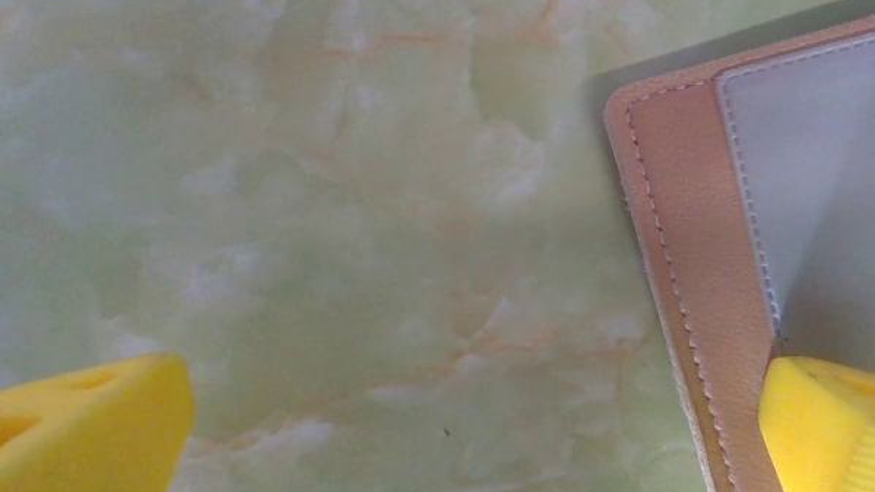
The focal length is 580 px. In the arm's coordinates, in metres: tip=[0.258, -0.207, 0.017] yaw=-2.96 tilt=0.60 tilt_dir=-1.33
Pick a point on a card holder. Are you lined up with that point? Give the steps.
Card holder: at (777, 164)
Going straight down, the gripper lands at: (475, 343)
Offset right in the image ≈ 0.051 m
Offset up in the image ≈ 0.031 m
Image right, in the arm's axes = (cos(yaw), sin(yaw)) = (cos(-2.96), sin(-2.96)) = (-0.984, -0.181)
Image up, in the arm's axes = (-sin(yaw), cos(yaw)) = (0.181, -0.984)
Move = offset right × image right + offset up × image up = 0.051 × (-0.984, -0.181) + 0.031 × (0.181, -0.984) = (-0.045, -0.040) m
New position = tip + move = (0.258, -0.207) + (-0.045, -0.040) = (0.213, -0.247) m
Length of the move = √((-0.045)² + (-0.040)²) = 0.060 m
Lined up (within 0.02 m)? 0.060 ≥ 0.02, so no
